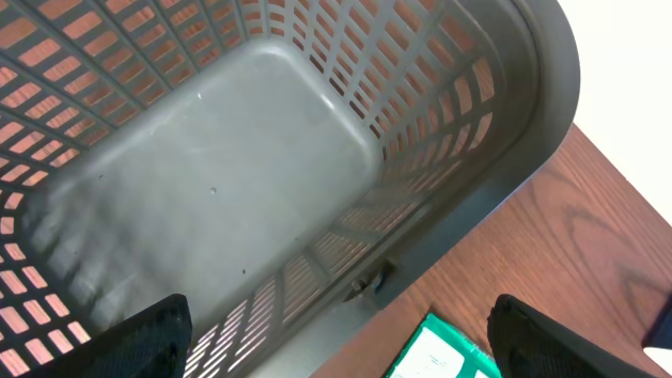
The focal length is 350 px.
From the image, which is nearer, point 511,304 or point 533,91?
point 511,304

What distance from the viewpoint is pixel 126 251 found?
1.263 feet

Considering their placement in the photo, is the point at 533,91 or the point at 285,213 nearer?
the point at 533,91

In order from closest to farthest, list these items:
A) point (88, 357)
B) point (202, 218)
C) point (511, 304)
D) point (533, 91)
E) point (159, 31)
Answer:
1. point (88, 357)
2. point (511, 304)
3. point (533, 91)
4. point (159, 31)
5. point (202, 218)

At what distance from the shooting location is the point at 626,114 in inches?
16.68

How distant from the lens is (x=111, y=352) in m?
0.064

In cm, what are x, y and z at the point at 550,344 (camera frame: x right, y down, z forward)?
(4.3, 3.1, 6.8)

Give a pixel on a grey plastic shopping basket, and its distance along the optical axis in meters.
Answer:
(508, 105), 0.216 meters

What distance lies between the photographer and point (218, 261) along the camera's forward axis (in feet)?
1.294

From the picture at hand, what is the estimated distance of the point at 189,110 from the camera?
0.412 meters

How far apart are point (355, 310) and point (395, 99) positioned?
0.260 meters

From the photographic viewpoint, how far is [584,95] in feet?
1.479

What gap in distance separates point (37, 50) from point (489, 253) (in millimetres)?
499

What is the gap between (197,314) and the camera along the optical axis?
1.259 ft

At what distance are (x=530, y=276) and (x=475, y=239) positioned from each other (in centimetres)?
8.6

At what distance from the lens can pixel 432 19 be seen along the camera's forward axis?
0.267 m

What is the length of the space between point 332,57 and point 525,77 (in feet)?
0.768

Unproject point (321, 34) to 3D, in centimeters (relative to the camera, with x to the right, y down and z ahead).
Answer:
(-1.6, -17.0, 38.3)
